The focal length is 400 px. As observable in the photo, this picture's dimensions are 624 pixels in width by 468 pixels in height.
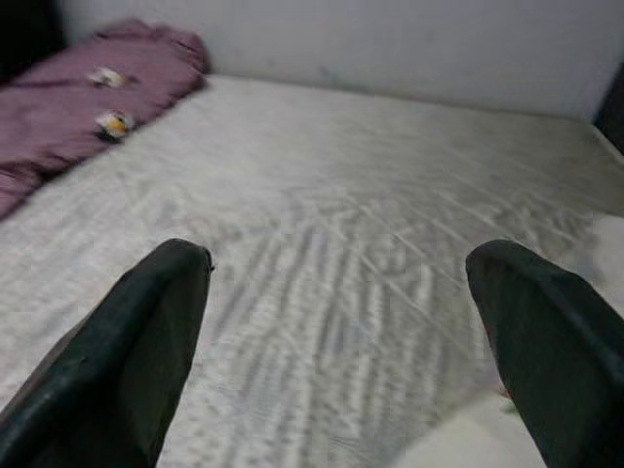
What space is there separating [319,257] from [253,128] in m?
0.510

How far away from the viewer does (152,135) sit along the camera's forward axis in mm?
977

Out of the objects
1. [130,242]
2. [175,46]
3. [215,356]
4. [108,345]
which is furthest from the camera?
[175,46]

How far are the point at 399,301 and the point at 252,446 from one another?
11.10 inches

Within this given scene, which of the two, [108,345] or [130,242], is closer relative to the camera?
[108,345]

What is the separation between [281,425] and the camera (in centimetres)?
43.3

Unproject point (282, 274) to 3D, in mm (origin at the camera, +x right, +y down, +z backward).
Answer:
(-45, 66, -617)

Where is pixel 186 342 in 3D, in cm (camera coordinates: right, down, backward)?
(-2.7, 2.4, -8.6)

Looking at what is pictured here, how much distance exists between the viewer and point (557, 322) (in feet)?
0.224

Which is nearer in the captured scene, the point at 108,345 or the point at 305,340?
the point at 108,345

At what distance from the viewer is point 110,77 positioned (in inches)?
45.43

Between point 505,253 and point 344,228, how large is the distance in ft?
2.051

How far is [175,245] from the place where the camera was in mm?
88

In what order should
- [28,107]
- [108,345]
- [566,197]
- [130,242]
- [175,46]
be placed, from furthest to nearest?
1. [175,46]
2. [28,107]
3. [566,197]
4. [130,242]
5. [108,345]

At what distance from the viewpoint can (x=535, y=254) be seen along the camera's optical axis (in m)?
0.085

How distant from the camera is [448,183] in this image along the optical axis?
2.794 feet

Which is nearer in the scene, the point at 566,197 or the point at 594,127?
the point at 566,197

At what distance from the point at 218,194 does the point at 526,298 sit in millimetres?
745

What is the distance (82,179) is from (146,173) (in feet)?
0.412

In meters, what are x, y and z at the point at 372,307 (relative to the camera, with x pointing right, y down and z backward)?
(0.089, 0.109, -0.572)

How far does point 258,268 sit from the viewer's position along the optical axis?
625 millimetres

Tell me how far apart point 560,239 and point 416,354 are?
40.2cm

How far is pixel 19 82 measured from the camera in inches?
43.76
